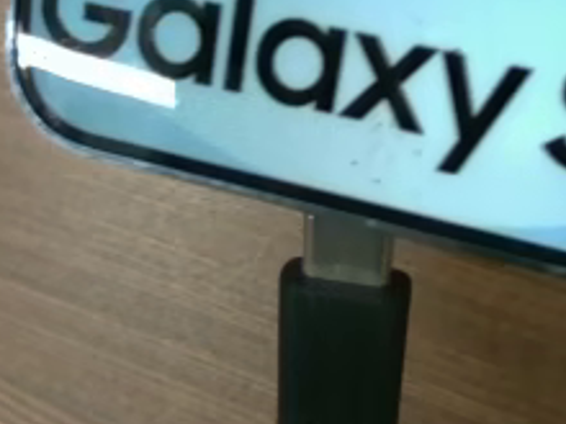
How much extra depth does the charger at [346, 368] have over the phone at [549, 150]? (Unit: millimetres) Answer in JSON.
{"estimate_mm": 22}
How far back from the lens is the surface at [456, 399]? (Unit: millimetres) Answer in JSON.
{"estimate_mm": 283}
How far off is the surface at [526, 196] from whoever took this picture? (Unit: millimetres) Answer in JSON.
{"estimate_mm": 67}
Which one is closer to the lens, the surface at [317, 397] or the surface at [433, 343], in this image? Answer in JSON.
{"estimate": "surface at [317, 397]"}
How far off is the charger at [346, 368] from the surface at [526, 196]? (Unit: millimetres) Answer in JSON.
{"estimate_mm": 30}
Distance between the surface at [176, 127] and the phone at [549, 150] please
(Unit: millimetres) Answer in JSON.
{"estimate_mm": 32}
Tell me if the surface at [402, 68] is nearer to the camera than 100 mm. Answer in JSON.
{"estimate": true}
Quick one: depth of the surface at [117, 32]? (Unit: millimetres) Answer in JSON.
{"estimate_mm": 74}
